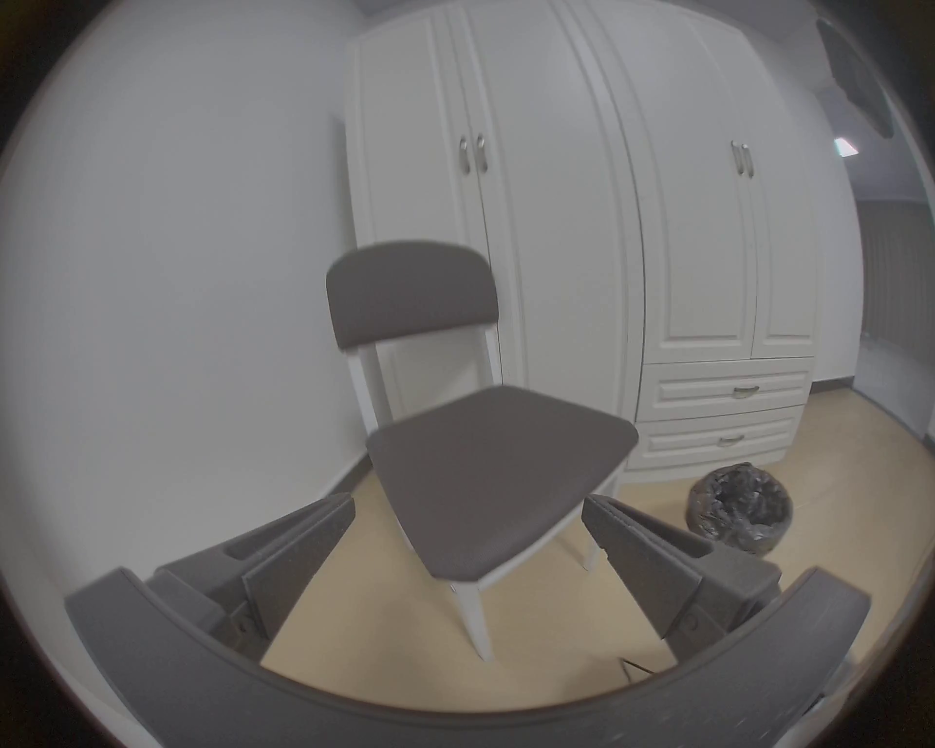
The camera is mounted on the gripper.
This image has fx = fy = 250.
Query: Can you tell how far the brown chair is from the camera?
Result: About 30.6 cm.
